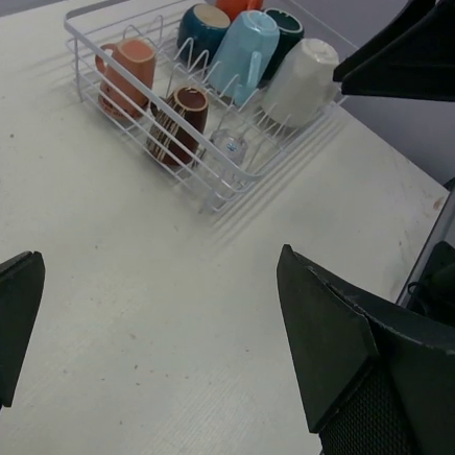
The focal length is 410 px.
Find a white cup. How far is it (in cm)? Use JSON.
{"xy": [302, 87], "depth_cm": 58.1}
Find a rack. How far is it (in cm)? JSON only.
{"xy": [153, 22], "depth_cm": 70.6}
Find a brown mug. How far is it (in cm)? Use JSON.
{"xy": [133, 52], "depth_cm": 48.0}
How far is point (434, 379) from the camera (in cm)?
6.4
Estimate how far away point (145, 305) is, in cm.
42.9
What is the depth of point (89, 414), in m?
0.357
